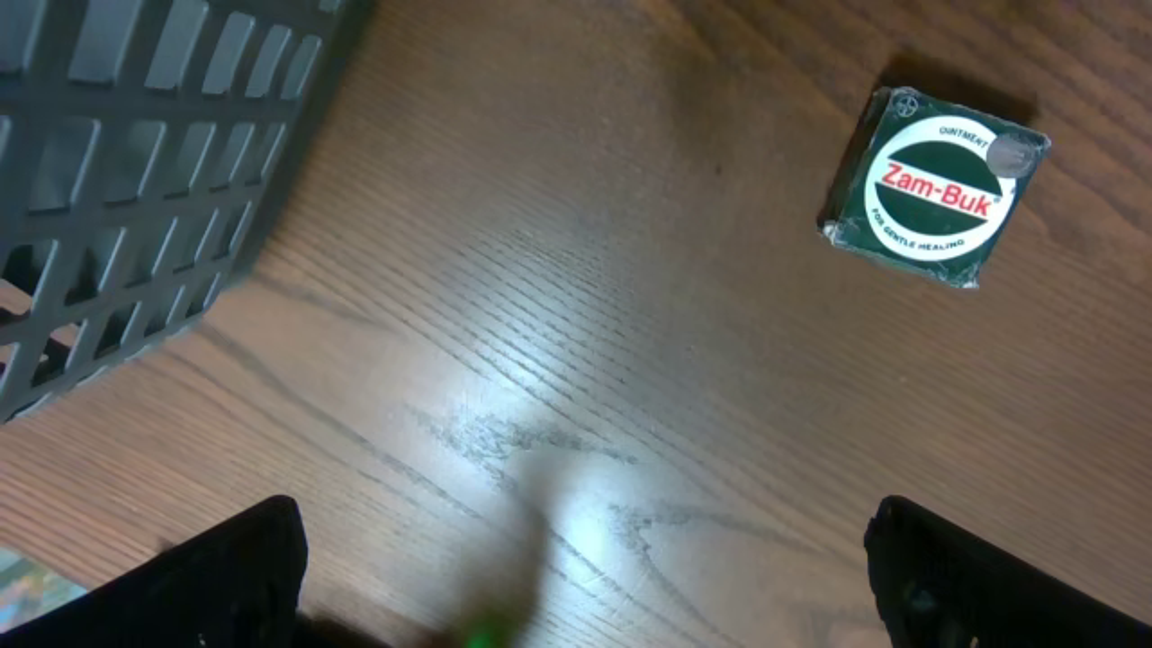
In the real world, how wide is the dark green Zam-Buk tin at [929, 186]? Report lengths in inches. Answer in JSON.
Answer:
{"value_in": 2.5}
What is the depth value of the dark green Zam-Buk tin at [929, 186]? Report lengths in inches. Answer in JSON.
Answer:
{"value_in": 9.0}
